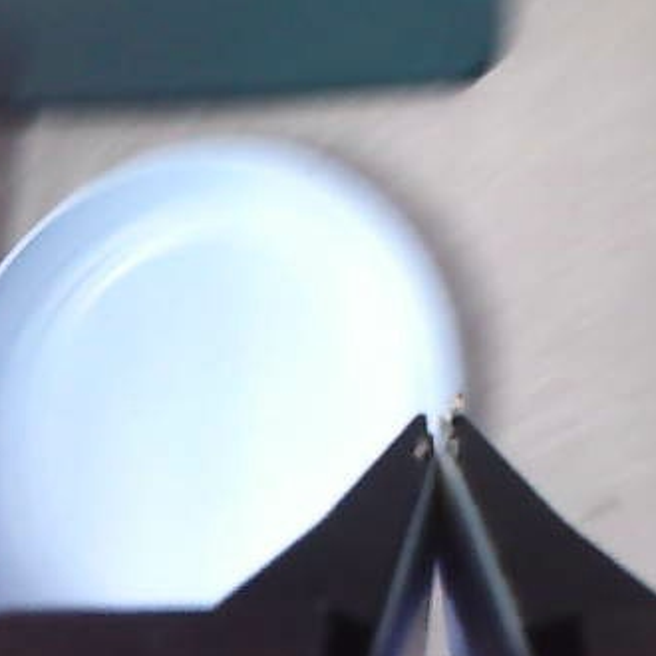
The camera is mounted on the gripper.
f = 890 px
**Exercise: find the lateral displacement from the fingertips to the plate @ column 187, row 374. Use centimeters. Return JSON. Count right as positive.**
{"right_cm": -9.8}

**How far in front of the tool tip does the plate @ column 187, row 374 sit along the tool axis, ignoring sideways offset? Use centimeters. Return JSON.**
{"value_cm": 20.4}

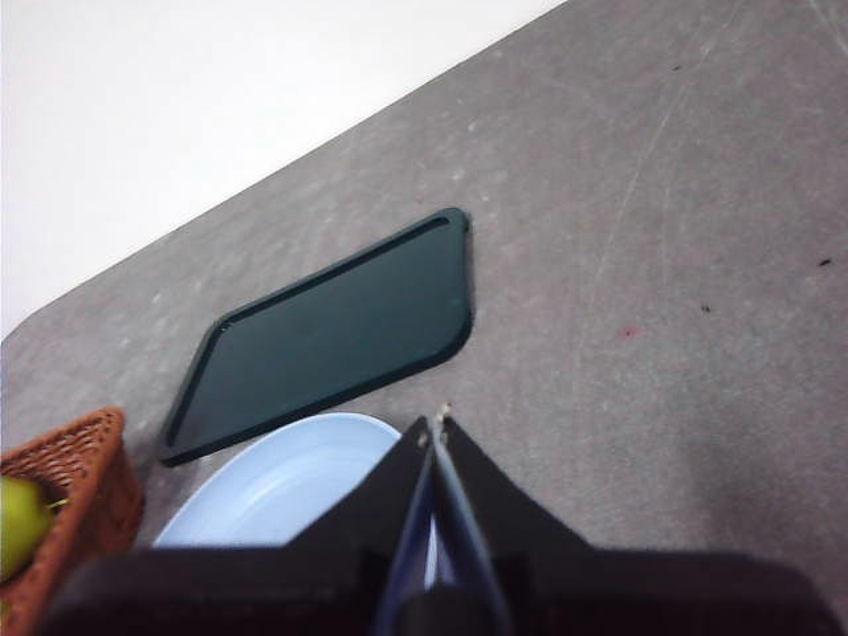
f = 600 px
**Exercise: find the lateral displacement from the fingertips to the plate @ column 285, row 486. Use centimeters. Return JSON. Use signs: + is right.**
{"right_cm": -8.9}

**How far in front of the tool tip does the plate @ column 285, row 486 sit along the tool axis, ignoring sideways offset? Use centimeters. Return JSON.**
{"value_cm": 19.2}

